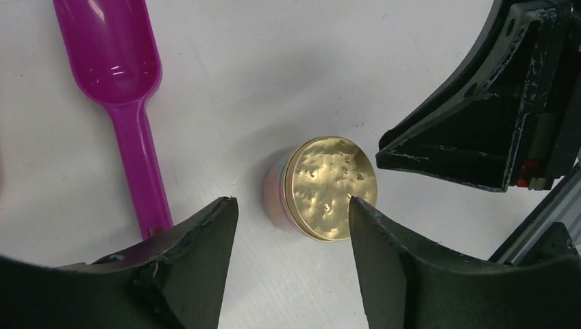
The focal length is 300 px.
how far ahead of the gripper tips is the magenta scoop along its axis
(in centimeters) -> 12.9 cm
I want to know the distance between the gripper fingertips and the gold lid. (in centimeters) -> 9.4 cm
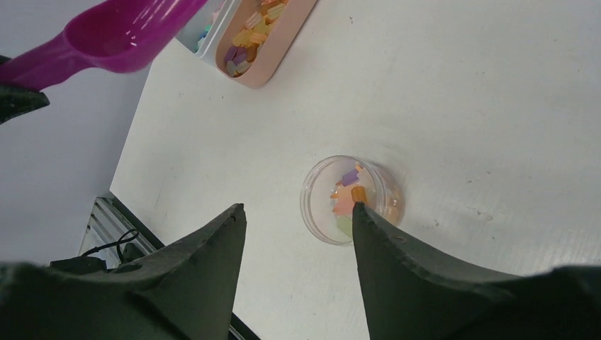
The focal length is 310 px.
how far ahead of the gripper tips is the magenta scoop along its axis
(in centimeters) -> 15.4 cm
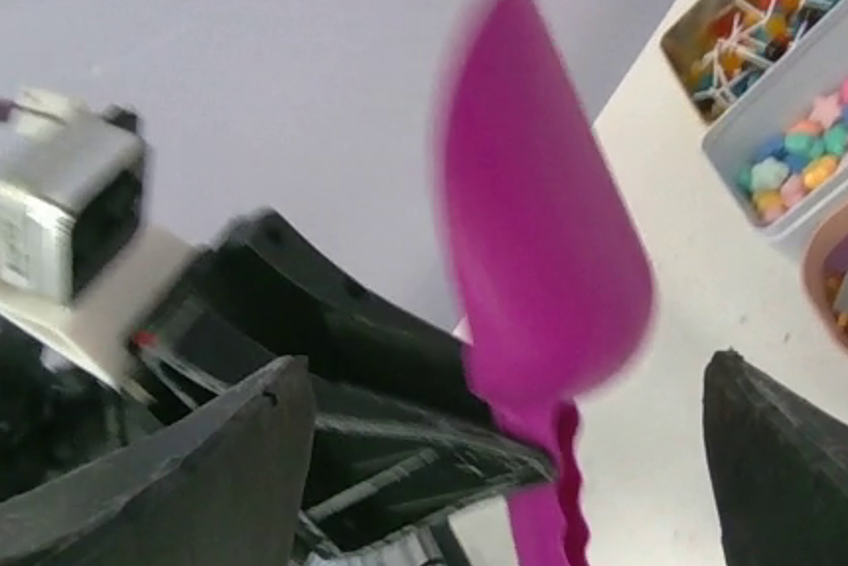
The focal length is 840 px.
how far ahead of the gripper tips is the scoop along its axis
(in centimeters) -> 4.2 cm
